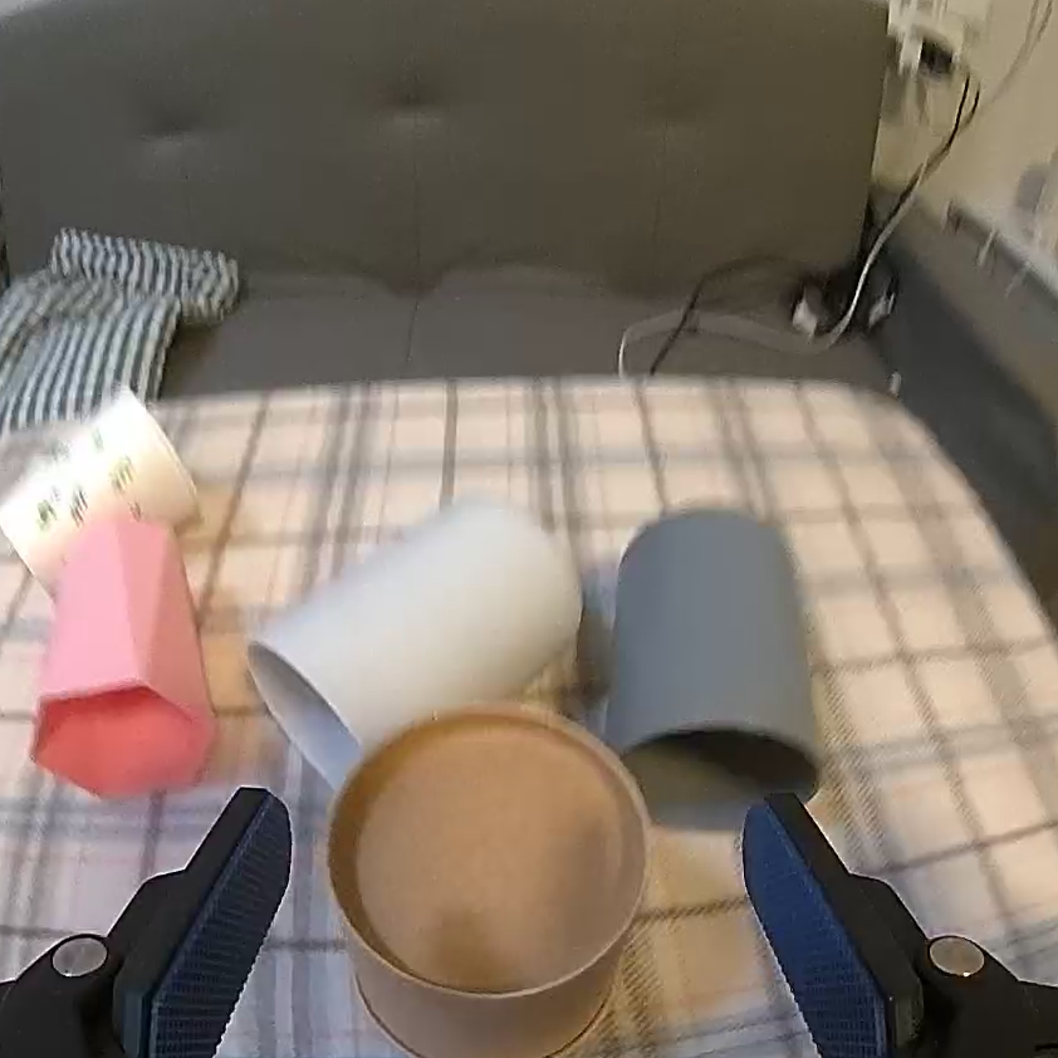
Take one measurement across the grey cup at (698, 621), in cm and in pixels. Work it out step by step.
Actual span: about 11.0 cm
Edges: (687, 509), (717, 811)
Span in pixels = sqrt((717 - 687)^2 + (811 - 509)^2) = 303 px
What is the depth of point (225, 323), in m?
0.843
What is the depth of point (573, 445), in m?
0.399
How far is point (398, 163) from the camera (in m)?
0.811
